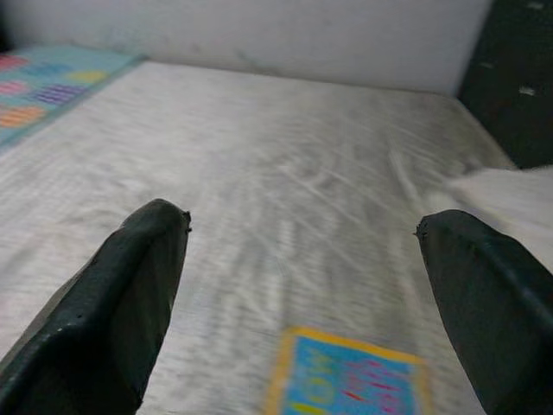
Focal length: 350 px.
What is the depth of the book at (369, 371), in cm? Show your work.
True size: about 19.5 cm
Endpoints: (274, 371), (422, 371)
Size in pixels = 422 - 274 = 148 px
Depth = focal length * true size / size in pixels = 350 * 19.5 / 148 = 46.1 cm
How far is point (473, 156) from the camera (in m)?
0.938
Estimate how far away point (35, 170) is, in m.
0.754
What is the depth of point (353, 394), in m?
0.424
